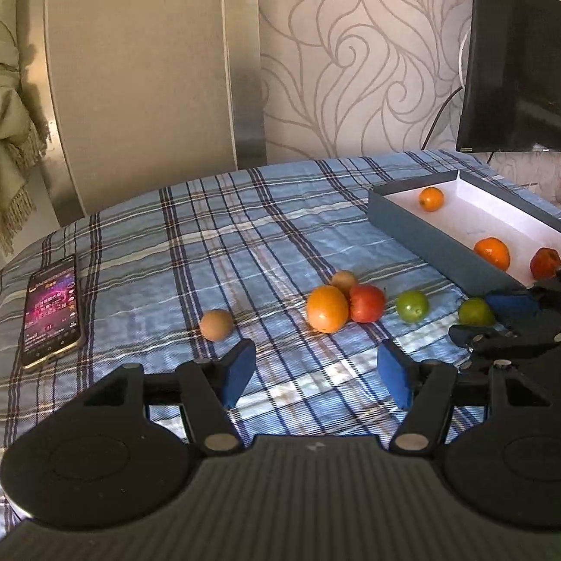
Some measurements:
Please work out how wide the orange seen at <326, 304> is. About 0.031 m.
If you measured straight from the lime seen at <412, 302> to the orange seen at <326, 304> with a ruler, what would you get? My estimate is 0.067 m.
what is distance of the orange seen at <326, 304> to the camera About 0.234 m from the camera.
